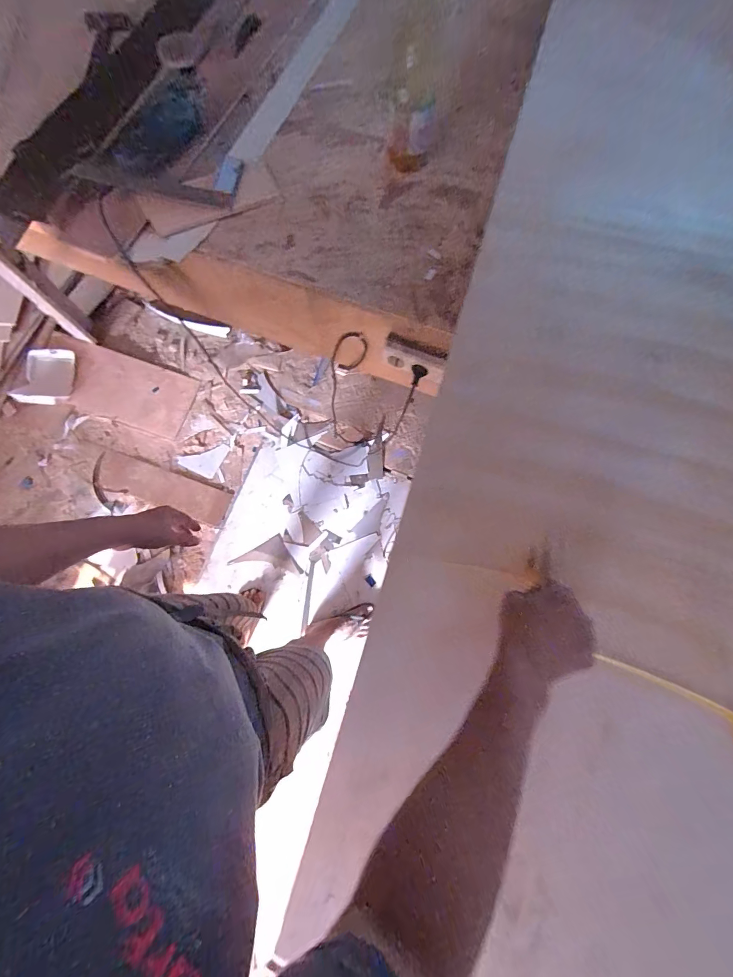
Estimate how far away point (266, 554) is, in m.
1.372
